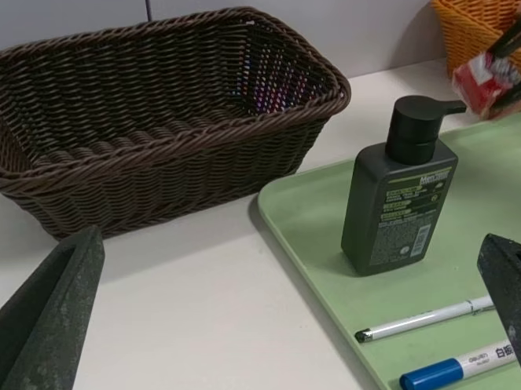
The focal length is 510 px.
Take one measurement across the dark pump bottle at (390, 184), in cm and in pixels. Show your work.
Actual size ≈ 6.8 cm
Edges: (352, 177), (445, 194)
Apparent size = √((445 − 352)² + (194 − 177)²) = 95 px
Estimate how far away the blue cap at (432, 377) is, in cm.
33.7
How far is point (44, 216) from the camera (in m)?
0.38
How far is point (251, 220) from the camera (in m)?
0.45
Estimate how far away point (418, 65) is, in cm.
65.3
